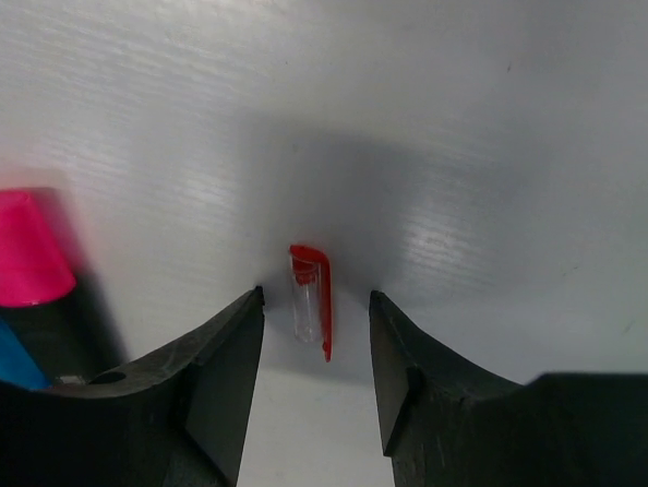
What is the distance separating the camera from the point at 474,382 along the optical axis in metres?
0.071

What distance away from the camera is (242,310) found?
120 mm

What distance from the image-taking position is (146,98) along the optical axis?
115mm

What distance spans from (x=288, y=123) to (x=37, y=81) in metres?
0.067

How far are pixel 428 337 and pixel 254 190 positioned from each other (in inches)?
2.59

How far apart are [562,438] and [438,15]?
100 mm

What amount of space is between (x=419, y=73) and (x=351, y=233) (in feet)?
0.166

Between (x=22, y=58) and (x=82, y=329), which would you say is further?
(x=82, y=329)

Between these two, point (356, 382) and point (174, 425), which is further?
point (356, 382)

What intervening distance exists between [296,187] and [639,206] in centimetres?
10.6

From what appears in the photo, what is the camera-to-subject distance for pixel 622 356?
0.163m

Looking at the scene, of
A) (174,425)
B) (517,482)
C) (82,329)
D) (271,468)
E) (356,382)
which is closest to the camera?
(517,482)

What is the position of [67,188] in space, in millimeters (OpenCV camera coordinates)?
(-77, -17, 129)

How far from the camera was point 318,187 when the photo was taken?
0.128 metres

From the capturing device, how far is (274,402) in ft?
0.590

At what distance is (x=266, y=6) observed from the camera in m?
0.103

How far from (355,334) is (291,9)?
108 millimetres

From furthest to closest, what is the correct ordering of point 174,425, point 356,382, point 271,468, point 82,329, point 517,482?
point 271,468
point 356,382
point 82,329
point 174,425
point 517,482

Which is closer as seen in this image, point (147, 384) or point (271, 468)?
point (147, 384)

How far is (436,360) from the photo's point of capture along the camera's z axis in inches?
3.34

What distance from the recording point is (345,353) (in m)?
0.164

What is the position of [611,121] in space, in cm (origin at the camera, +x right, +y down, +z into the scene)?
(7.9, -3.4, 11.5)

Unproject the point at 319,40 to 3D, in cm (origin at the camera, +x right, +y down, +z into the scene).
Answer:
(-0.1, -5.1, 10.7)
